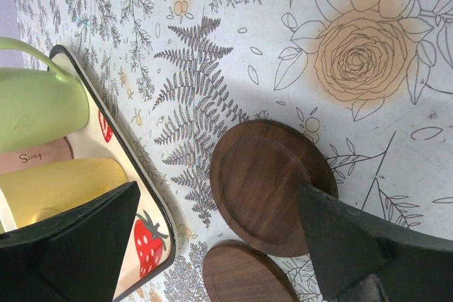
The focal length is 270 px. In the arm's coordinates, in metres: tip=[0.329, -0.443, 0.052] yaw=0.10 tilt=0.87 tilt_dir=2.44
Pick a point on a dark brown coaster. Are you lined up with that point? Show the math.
Dark brown coaster: pixel (267, 158)
Spot straight below the gripper: (248, 172)
Error right in the picture ≈ 0.013 m
Error up in the picture ≈ 0.013 m
Picture right, in the arm's axes = (cos(yaw), sin(yaw)) = (cos(0.10), sin(0.10)) = (0.995, 0.100)
Picture up, in the arm's axes = (-sin(yaw), cos(yaw)) = (-0.100, 0.995)
Move = error right * picture right + error up * picture up = 0.013 * (0.995, 0.100) + 0.013 * (-0.100, 0.995) = (0.012, 0.014) m
Target = tip + move = (0.329, -0.443) + (0.012, 0.014) = (0.341, -0.429) m
Length of the move = sqrt(0.012^2 + 0.014^2) = 0.018 m
Lined up (within 0.02 m)? 0.018 < 0.02, so yes
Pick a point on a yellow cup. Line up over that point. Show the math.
Yellow cup: pixel (36, 192)
Spot straight below the gripper: (248, 172)
Error right in the picture ≈ -0.155 m
Error up in the picture ≈ -0.033 m
Picture right, in the arm's axes = (cos(yaw), sin(yaw)) = (cos(0.10), sin(0.10)) = (0.995, 0.100)
Picture up, in the arm's axes = (-sin(yaw), cos(yaw)) = (-0.100, 0.995)
Move = error right * picture right + error up * picture up = -0.155 * (0.995, 0.100) + (-0.033) * (-0.100, 0.995) = (-0.151, -0.048) m
Target = tip + move = (0.329, -0.443) + (-0.151, -0.048) = (0.178, -0.491) m
Length of the move = sqrt((-0.151)^2 + (-0.048)^2) = 0.158 m
Lined up already (within 0.02 m)? 0.158 >= 0.02, so no
